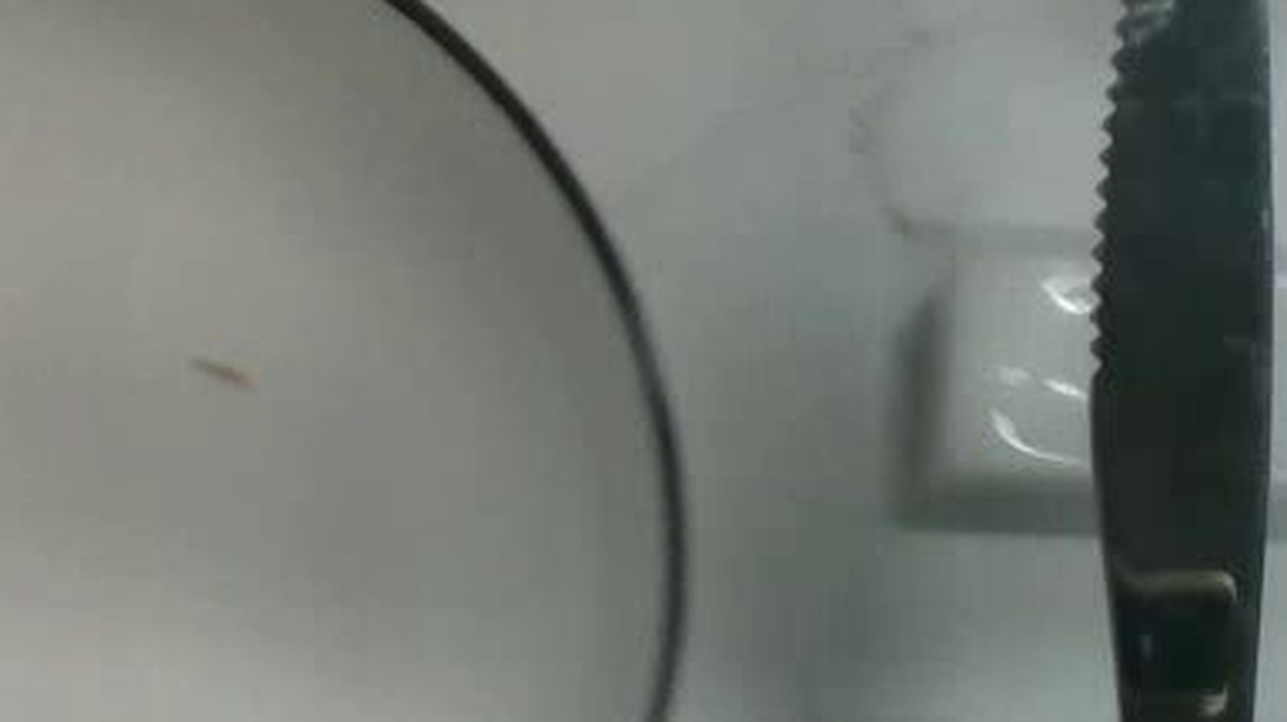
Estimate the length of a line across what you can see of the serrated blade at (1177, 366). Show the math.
Real span ≈ 1.4 cm
Edges: (1101, 365), (1268, 368)
Span in the image = √((1268 − 1101)² + (368 − 365)²) = 167 px
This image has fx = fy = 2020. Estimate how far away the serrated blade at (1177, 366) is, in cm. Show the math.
Distance from the camera = focal length × real span ÷ span in the image = 2020 × 1.4 ÷ 167 = 16.9 cm
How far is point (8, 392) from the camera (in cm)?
28.1
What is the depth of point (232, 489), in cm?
28.0
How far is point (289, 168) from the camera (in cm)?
28.2
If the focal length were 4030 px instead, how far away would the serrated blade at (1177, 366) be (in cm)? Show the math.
Distance from the camera = focal length × real span ÷ span in the image = 4030 × 1.4 ÷ 167 = 33.8 cm
